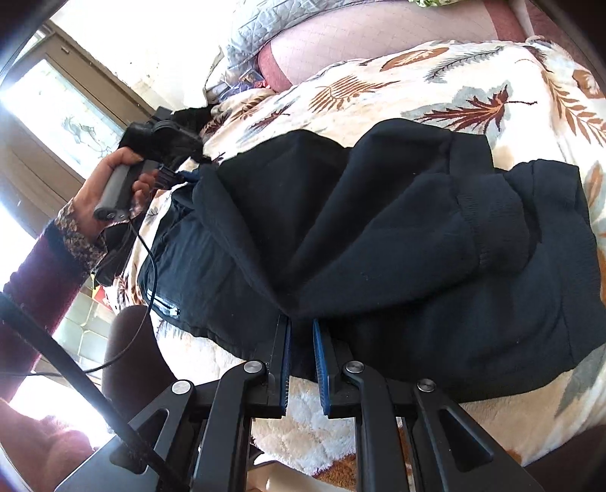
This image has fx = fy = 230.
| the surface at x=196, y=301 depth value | 8 in. |
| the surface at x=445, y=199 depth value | 4 in. |
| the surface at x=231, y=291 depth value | 7 in. |
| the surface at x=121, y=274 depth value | 18 in. |
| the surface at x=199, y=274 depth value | 8 in. |
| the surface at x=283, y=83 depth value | 21 in. |
